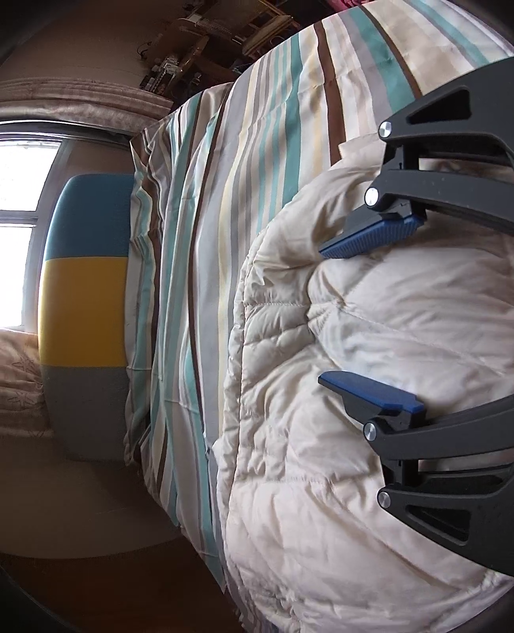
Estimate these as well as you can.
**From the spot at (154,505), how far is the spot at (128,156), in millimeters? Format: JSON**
{"result_mm": 1990}

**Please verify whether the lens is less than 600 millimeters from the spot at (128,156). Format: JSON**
{"result": false}

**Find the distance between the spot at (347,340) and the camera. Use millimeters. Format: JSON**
{"result_mm": 120}

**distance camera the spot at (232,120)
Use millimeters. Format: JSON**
{"result_mm": 277}

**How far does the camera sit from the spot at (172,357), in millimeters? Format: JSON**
{"result_mm": 458}

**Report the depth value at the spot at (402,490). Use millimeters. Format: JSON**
{"result_mm": 53}

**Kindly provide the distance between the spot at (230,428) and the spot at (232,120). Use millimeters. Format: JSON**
{"result_mm": 401}

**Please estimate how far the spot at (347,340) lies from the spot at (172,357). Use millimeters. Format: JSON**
{"result_mm": 413}

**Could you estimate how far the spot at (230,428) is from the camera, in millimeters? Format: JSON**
{"result_mm": 191}

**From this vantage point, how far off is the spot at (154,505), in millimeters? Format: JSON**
{"result_mm": 1007}

